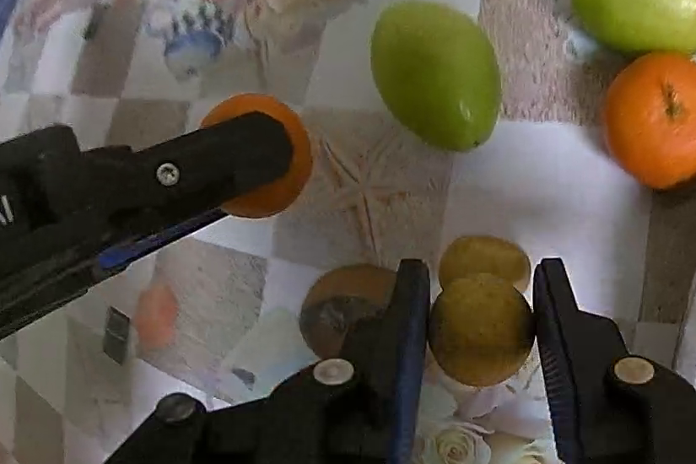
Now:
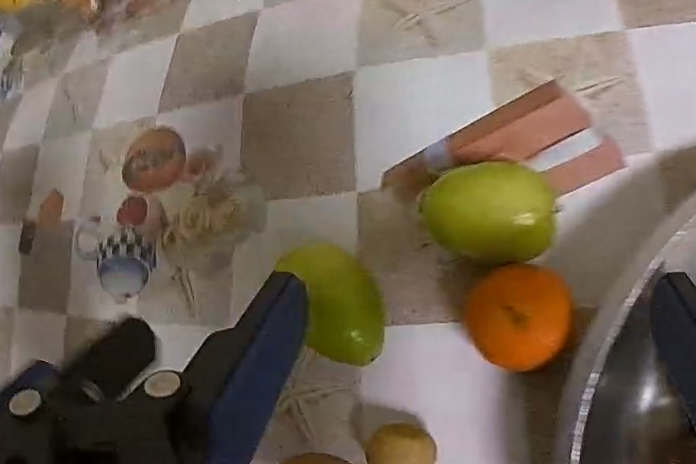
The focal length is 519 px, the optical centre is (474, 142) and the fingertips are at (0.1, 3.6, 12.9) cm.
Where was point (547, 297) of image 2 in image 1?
out of view
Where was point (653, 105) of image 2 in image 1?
out of view
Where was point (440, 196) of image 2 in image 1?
out of view
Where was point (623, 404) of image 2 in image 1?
out of view
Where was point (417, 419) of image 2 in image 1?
[511, 237]
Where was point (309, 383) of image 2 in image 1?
[386, 178]
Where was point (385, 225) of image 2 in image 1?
[513, 8]
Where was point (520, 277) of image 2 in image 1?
[680, 61]
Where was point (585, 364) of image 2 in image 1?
out of view
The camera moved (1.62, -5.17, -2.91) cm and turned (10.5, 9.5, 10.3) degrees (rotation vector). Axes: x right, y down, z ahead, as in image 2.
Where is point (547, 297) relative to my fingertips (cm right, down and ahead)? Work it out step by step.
Match in image 1: out of view, so can't triangulate
Depth ~ 17.4 cm
Right of the camera ~ 2.5 cm
Down from the camera ~ 5.4 cm
From the fingertips = (right, down, depth) - fingertips = (2.5, 5.4, 17.4) - (0.1, 3.6, 12.9) = (2.4, 1.8, 4.5) cm
Between the fingers? no
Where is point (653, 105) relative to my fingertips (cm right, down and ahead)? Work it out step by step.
Match in image 1: out of view, so can't triangulate
Depth ~ 22.4 cm
Right of the camera ~ 8.1 cm
Down from the camera ~ -1.7 cm
From the fingertips = (right, down, depth) - fingertips = (8.1, -1.7, 22.4) - (0.1, 3.6, 12.9) = (8.0, -5.3, 9.5) cm
Between the fingers? no
